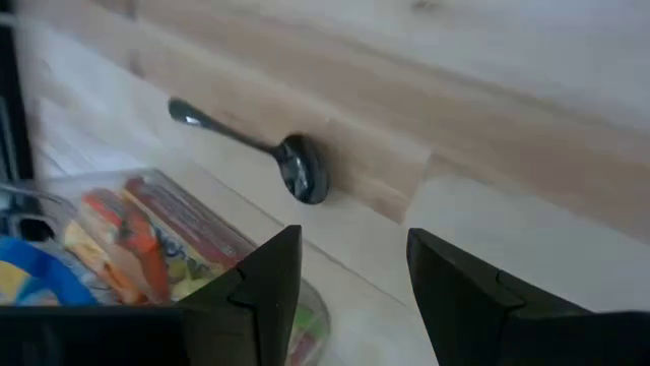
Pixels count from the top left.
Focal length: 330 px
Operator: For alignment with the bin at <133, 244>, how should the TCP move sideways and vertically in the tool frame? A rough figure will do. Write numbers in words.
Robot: left: fourteen centimetres, then down: six centimetres
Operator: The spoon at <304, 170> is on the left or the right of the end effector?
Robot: left
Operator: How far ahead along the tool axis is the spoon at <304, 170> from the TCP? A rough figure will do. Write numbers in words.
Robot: eight centimetres
